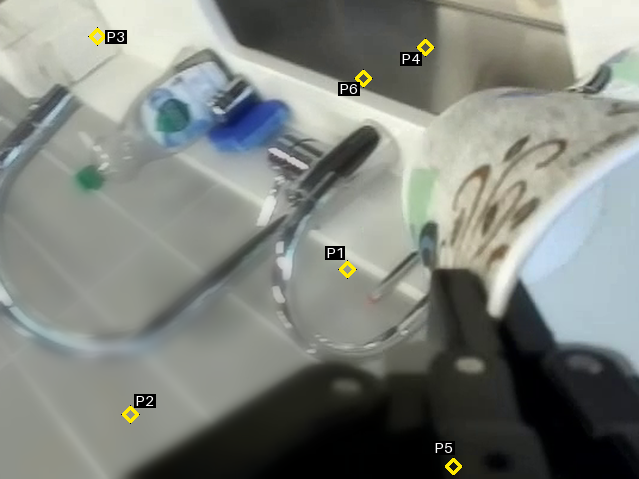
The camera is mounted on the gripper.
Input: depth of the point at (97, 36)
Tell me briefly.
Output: About 1325 mm from the camera.
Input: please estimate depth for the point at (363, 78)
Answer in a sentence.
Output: It's about 892 mm away.
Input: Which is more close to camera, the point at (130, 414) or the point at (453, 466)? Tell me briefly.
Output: the point at (453, 466)
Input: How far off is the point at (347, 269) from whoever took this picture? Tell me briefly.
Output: Around 819 mm.
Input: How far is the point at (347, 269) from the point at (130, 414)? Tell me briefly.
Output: Estimated: 252 mm.
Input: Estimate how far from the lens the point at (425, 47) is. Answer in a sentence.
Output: The depth is 895 mm.
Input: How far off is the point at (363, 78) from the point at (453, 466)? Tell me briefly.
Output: 818 mm
